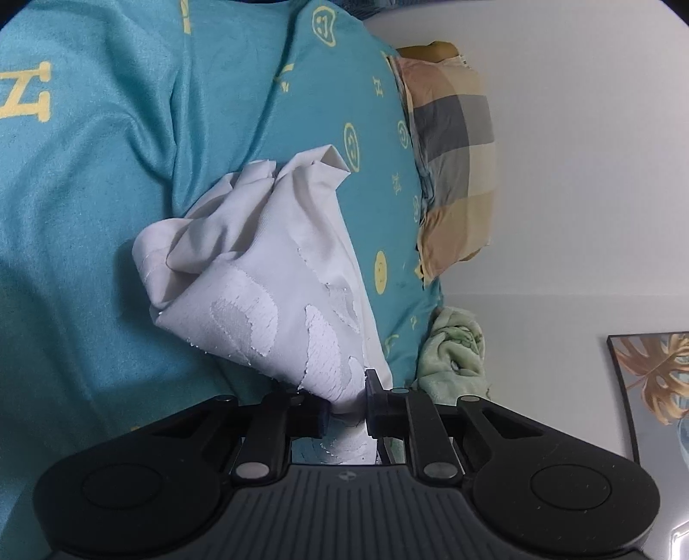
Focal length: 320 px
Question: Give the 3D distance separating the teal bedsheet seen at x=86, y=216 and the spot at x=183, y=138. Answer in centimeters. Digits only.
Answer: 6.8

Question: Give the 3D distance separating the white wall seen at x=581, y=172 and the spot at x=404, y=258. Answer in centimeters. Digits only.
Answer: 89.1

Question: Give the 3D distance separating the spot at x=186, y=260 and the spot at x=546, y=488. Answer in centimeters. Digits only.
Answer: 14.0

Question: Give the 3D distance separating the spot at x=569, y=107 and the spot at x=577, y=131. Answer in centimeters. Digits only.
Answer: 9.6

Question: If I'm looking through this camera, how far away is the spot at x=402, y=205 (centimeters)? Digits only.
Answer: 65.7

